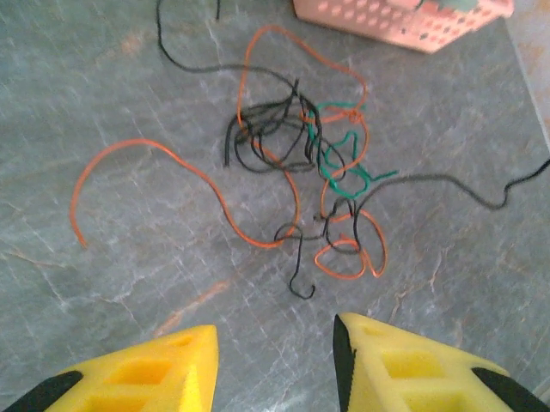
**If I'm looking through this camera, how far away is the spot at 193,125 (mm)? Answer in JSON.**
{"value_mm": 229}

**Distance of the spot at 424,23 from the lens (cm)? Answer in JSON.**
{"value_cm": 32.2}

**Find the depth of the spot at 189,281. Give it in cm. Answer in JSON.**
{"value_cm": 20.6}

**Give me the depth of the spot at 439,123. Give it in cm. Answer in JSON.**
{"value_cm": 36.8}

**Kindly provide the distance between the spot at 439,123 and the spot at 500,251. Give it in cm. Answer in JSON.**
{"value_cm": 15.8}

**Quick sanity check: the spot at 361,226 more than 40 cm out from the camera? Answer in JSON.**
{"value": false}

